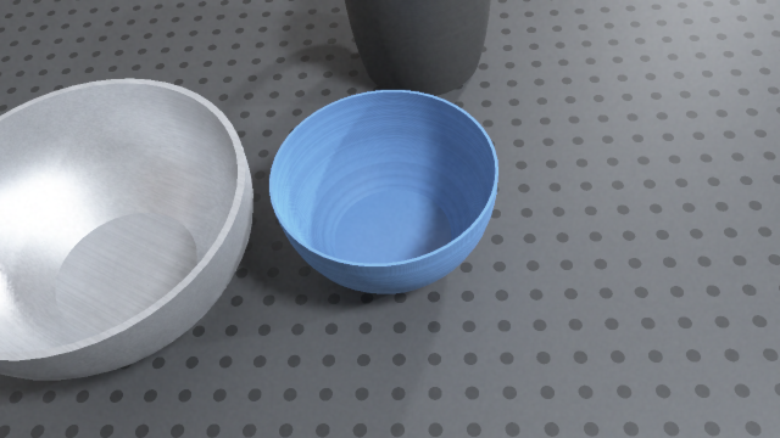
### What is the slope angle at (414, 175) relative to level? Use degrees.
~51 degrees.

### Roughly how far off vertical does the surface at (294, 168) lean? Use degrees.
~10 degrees.

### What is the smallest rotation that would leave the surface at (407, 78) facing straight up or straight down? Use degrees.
~82 degrees.

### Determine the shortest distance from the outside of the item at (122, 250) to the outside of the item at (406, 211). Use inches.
~0.3 in.

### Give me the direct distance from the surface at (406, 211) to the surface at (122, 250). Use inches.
~5.9 in.

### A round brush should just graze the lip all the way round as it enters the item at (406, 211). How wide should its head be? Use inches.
~3.9 in.

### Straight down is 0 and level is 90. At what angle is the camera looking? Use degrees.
~37 degrees.

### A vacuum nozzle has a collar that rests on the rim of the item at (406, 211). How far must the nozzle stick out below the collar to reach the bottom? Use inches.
~2.0 in.

